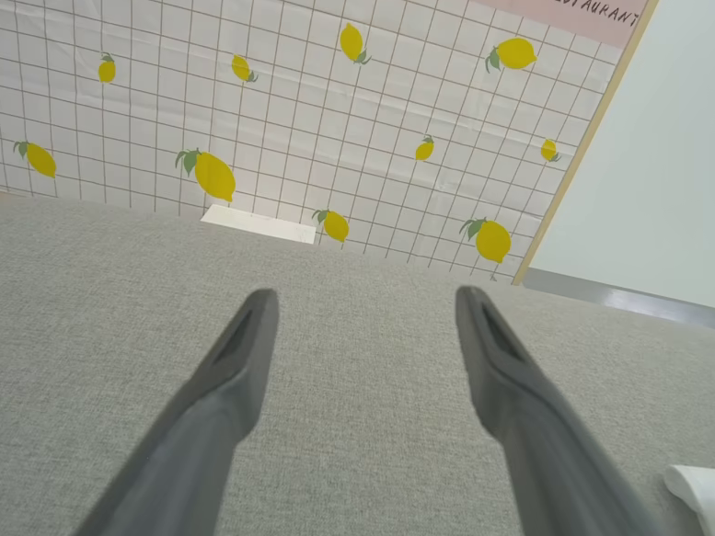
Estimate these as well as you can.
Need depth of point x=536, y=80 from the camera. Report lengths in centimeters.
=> 78.8 cm.
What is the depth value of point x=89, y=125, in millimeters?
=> 812 mm from the camera.
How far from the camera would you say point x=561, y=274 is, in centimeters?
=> Maybe 117.1 cm.
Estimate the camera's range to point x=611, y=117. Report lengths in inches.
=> Approximately 38.5 in.
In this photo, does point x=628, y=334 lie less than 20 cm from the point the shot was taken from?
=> No
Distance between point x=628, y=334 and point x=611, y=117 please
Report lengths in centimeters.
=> Just about 74.9 cm.
